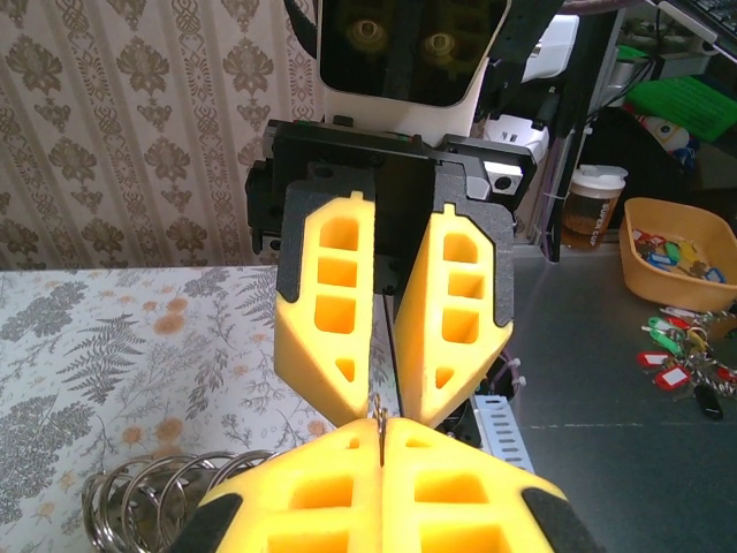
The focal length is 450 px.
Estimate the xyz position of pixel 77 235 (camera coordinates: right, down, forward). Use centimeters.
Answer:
(-50.2, -7.1, 75.7)

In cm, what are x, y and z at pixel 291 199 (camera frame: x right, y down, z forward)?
(-2.3, -2.2, 13.0)

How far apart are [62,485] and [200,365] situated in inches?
7.18

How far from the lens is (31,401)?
1.704 ft

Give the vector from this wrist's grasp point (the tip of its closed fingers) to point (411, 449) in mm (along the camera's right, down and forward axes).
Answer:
(5, -5, -18)

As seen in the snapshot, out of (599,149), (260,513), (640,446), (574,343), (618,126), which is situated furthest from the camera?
(618,126)

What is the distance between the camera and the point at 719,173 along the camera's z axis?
3.875ft

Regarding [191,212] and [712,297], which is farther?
[191,212]

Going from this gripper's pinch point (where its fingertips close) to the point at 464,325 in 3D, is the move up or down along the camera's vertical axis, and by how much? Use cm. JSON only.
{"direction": "up", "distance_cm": 2.1}

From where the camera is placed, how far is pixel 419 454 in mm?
74

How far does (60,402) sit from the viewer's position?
519mm

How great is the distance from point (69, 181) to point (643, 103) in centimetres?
136.9

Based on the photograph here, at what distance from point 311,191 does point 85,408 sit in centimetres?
52.5

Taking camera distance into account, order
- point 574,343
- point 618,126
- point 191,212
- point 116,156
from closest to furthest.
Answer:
point 574,343 < point 116,156 < point 191,212 < point 618,126

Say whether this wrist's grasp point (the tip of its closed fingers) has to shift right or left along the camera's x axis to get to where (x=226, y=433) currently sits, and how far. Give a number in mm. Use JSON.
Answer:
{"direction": "left", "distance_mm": 164}

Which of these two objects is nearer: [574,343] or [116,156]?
[574,343]

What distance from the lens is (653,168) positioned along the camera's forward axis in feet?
3.452

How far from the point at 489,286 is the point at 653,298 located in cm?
67.8

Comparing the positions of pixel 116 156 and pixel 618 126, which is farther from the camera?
pixel 618 126

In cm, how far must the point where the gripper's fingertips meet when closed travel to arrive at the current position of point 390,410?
44.6

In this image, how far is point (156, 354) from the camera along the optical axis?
58.3cm

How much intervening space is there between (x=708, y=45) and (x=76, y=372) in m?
1.016

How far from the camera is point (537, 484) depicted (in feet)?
0.213

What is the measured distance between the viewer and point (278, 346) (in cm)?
12.3

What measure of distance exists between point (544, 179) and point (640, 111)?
724 mm

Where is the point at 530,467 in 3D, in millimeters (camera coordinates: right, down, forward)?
(167, 201, 472)

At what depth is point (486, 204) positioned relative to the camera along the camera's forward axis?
14.2cm
